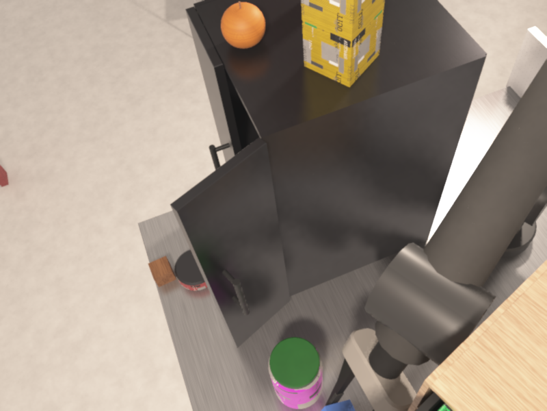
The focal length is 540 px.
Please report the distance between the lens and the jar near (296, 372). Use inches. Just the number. 34.3
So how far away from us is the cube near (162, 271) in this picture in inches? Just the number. 43.6
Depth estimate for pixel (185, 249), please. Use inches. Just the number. 46.3
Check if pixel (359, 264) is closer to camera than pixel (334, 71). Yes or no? No
